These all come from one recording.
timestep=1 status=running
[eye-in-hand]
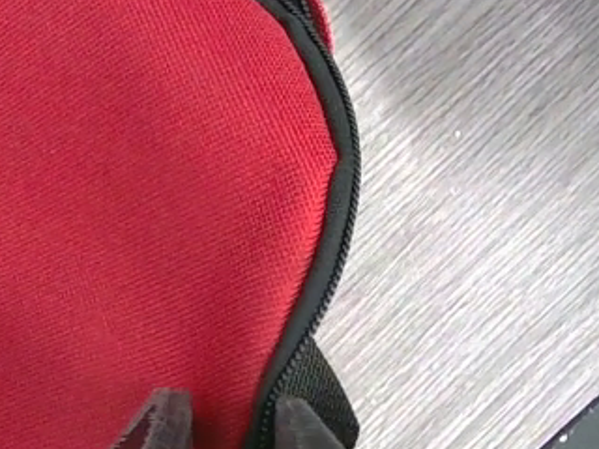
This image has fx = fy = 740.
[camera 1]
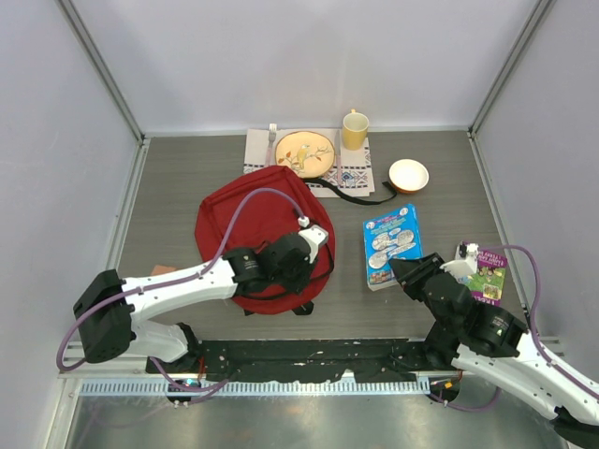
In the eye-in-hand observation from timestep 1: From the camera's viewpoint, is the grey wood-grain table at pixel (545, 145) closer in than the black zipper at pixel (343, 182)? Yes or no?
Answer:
no
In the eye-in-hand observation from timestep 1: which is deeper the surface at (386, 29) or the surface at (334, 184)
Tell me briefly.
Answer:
Probably the surface at (386, 29).
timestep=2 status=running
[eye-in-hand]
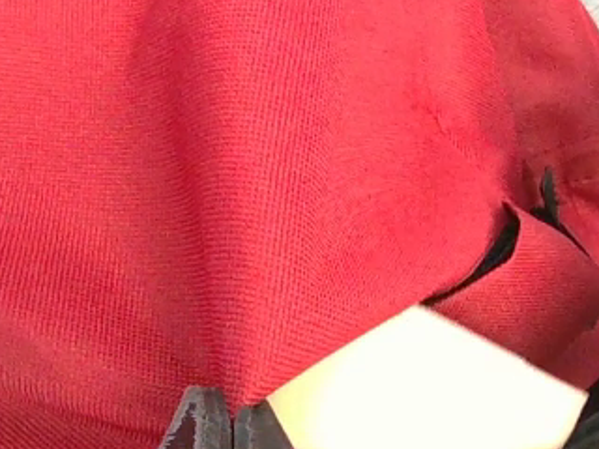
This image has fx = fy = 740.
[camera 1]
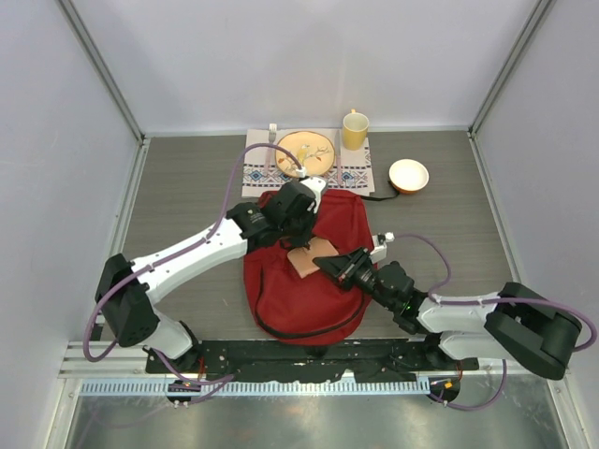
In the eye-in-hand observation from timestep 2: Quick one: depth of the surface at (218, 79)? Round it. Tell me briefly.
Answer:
6 in.
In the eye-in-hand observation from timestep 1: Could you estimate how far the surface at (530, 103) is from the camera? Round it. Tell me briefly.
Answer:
10 in from the camera.
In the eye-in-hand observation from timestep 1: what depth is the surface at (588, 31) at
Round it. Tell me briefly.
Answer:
Depth: 10 in.
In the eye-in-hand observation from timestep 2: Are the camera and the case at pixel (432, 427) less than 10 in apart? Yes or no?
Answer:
yes
